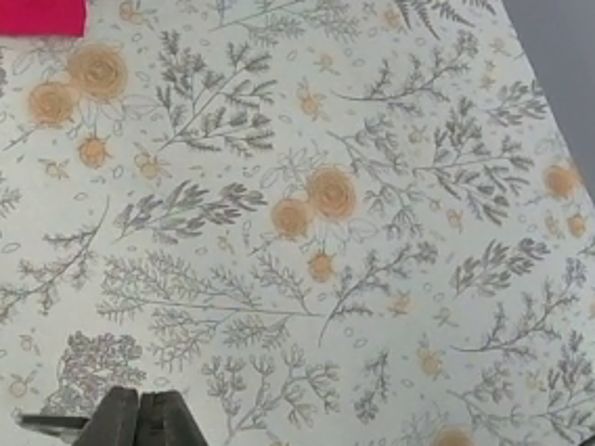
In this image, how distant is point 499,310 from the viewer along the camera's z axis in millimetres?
641

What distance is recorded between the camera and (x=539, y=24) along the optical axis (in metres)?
0.778

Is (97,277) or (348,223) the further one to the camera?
(348,223)

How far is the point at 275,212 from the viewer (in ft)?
1.844

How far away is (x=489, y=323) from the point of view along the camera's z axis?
24.88 inches

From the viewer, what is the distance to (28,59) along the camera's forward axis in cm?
49.9

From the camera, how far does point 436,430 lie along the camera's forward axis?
0.579m

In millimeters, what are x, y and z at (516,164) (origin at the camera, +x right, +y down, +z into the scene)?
(170, -44, 695)

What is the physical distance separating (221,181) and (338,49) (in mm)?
154

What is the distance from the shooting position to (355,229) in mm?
593

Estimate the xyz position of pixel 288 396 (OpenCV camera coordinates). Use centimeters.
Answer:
(-0.7, 11.3, 52.6)

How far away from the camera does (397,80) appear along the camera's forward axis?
0.655m

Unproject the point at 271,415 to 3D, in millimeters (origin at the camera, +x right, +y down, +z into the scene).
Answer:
(-17, 123, 515)

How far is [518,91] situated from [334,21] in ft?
0.585

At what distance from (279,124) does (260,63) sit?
1.81 inches

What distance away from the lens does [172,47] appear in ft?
1.829

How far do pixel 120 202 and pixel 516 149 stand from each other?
34.6 centimetres

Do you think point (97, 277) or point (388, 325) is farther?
point (388, 325)

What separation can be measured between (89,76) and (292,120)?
0.489ft

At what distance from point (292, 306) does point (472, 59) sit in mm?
280
